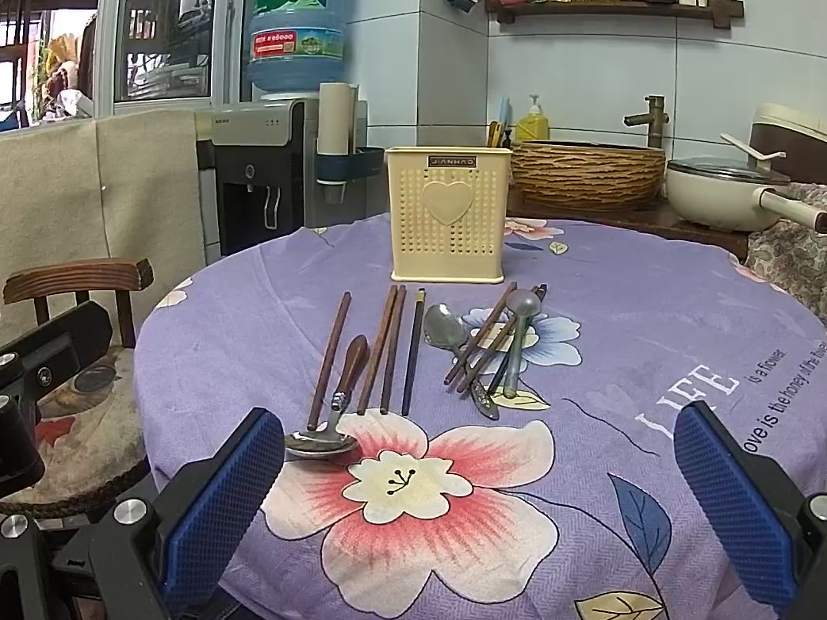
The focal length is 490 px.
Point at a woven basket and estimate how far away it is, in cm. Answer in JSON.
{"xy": [584, 176], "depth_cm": 102.1}
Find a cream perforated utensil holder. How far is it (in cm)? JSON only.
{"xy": [448, 194], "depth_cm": 54.7}
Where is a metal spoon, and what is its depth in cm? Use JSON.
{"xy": [443, 330], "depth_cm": 42.3}
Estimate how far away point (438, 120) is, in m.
1.277
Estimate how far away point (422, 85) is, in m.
1.188
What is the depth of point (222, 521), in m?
0.075
